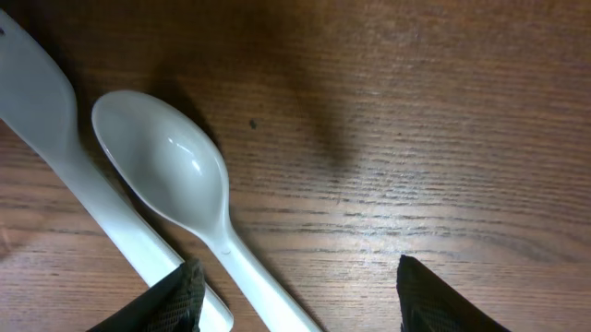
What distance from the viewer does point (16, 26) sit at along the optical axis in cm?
8.5

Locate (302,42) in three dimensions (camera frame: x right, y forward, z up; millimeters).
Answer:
(3, 96, 39)

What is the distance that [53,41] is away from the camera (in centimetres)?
9.1

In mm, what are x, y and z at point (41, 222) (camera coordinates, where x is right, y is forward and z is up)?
(-99, 116, -23)

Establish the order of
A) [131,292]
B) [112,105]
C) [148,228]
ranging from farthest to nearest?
[131,292]
[148,228]
[112,105]

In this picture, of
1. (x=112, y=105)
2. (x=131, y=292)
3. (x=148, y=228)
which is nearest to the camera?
(x=112, y=105)

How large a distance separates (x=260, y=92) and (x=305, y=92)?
0.049 ft

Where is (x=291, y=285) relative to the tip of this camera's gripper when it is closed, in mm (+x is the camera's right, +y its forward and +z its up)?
(-1, 42, -20)

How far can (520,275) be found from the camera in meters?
0.143

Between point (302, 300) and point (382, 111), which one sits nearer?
point (382, 111)

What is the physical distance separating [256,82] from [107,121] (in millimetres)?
47

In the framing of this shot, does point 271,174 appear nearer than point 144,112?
No

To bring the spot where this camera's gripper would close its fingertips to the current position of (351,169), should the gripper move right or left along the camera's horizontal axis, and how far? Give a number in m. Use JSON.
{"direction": "right", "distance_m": 0.023}

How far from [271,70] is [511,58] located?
0.269 feet

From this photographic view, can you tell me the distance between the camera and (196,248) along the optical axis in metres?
0.125

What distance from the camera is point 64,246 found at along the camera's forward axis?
12.1 centimetres

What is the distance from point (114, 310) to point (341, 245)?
0.355 feet

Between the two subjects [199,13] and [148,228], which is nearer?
[199,13]

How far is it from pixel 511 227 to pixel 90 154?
17.3cm

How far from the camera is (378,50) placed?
0.098 metres

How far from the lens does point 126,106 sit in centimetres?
8.9

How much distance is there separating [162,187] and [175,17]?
0.182 ft

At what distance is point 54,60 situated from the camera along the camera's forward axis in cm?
9.3

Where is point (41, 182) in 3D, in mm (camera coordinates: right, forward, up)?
(-93, 109, -6)

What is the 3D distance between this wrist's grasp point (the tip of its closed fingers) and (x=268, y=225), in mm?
32

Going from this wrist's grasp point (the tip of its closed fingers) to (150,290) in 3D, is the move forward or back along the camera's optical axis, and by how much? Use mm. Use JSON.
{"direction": "back", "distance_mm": 23}

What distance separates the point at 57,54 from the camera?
0.305ft
